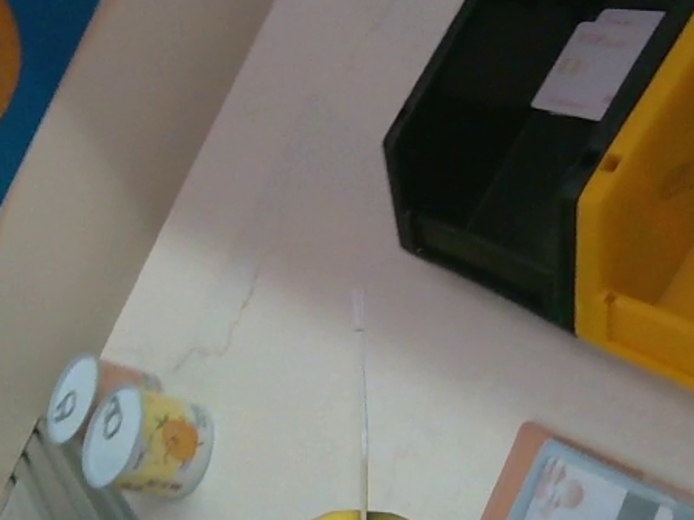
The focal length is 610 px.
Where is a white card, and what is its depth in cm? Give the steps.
Location: (601, 52)
Edges: (563, 114), (626, 10)
Span in the image = sqrt((626 - 563)^2 + (114 - 10)^2) = 122 px
Physical span: about 6.2 cm
Distance = focal length * physical span / span in the image = 610 * 6.2 / 122 = 31.0 cm
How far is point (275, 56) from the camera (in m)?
0.586
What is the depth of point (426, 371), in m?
0.343
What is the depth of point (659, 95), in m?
0.213
